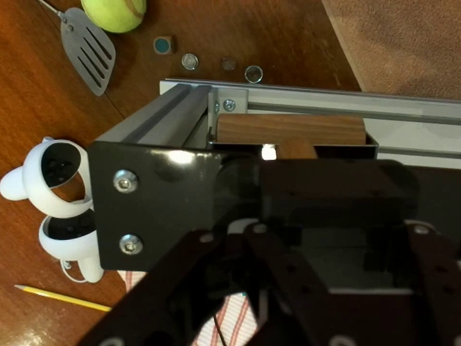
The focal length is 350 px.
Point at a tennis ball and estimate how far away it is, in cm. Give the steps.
Position in the image: (116, 15)
Edges: (88, 16), (143, 16)
Span in pixels = 143 - 88 = 55 px
Real span ≈ 5.4 cm
Depth = focal length * real span / span in pixels = 350 * 5.4 / 55 = 34.4 cm
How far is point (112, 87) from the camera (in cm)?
43.6
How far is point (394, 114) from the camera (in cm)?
40.2
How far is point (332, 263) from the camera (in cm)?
14.1
